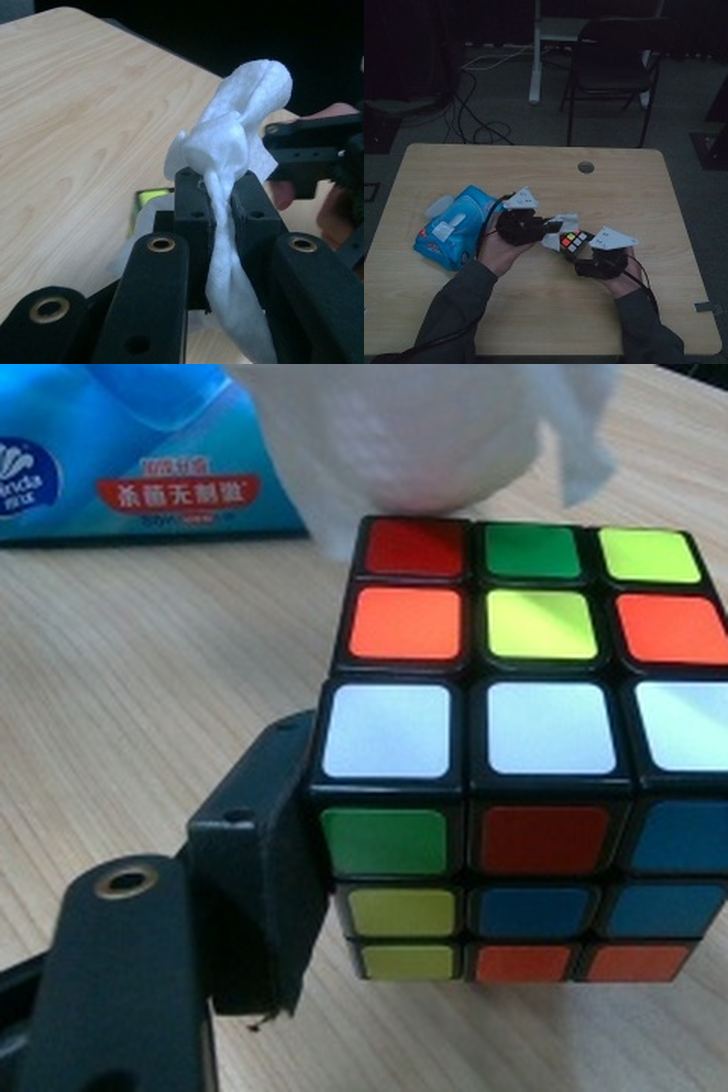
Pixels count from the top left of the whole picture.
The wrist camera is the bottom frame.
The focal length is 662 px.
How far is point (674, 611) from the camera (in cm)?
9.1
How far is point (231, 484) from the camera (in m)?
0.256
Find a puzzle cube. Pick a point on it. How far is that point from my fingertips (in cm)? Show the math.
Where the fingertips would meet: at (512, 765), depth ≈ 11.2 cm
Puzzle cube: at (547, 741), depth ≈ 7.6 cm
Forward = object depth - fingertip depth = 7.6 - 11.2 = -3.6 cm
Right of the fingertips ≈ 0.1 cm
Down from the fingertips ≈ -0.5 cm
Total distance = √(forward² + right² + down²) = √((-3.6)² + 0.1² + (-0.5)²) = 3.6 cm
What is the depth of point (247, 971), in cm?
7.1
